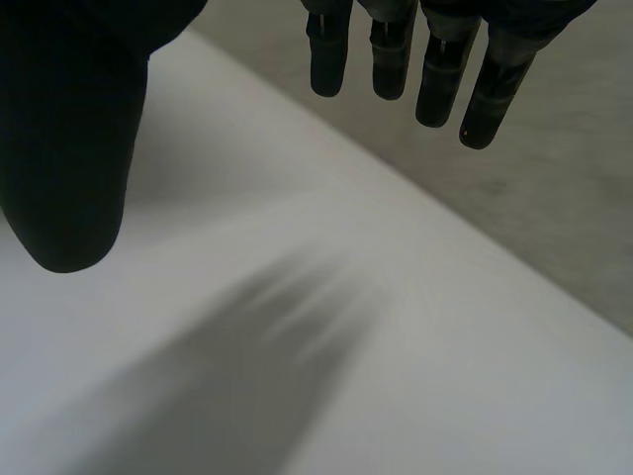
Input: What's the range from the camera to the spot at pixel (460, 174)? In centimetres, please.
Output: 62.6 cm
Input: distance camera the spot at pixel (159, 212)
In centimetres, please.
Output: 42.0 cm
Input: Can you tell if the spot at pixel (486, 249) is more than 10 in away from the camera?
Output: Yep
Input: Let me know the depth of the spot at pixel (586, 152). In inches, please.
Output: 21.1 in
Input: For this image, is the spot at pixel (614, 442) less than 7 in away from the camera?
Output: Nope
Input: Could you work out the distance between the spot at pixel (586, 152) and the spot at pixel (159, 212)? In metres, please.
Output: 0.563 m
